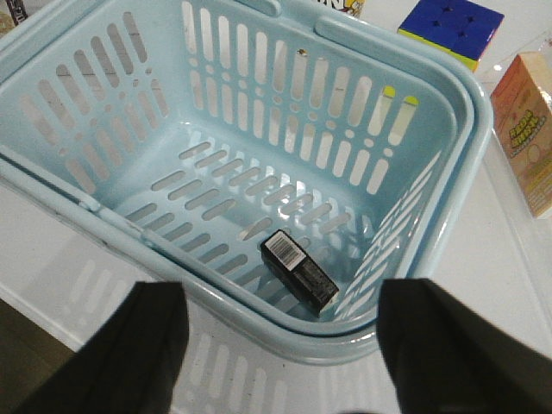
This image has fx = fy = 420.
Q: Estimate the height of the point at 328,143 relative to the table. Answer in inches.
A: Around 2.7 in.
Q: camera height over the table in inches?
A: Around 15.5 in.
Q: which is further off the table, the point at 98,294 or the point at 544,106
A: The point at 544,106.
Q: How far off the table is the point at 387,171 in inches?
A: Around 2.8 in.
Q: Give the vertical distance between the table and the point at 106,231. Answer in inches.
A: Around 7.4 in.
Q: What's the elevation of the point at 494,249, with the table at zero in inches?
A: Around 0.0 in.
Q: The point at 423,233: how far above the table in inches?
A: Around 7.3 in.
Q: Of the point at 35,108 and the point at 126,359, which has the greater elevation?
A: The point at 126,359.
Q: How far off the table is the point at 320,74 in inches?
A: Around 5.4 in.
